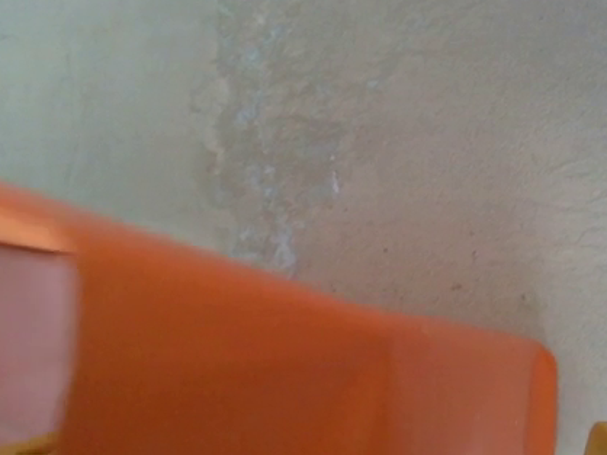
(1) Is the point at (x=475, y=70) out past 19 inches from the camera? (yes/no)
Solution: no
(2) The point at (x=154, y=5) or the point at (x=285, y=173), farther from camera?
Solution: the point at (x=154, y=5)
(3) How far are the point at (x=479, y=237) and the point at (x=394, y=16) from each other? Give it in inches.
Solution: roughly 4.0 inches
(4) Is the gap between the camera and the point at (x=276, y=34) smaller than 21 inches? (yes/no)
Solution: yes
(5) Depth reading at the point at (x=394, y=16)? Give it in inches.
Solution: roughly 9.6 inches
(6) Say the depth of the point at (x=479, y=237). Give it in inches.
Solution: roughly 8.7 inches
